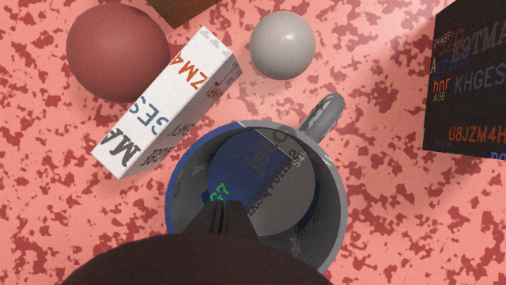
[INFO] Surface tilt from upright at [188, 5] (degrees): 0°
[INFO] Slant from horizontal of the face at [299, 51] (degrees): 36°
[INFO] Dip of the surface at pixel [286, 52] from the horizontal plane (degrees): 24°
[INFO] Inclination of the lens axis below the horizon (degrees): 86°
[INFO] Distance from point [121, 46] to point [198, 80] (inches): 2 inches
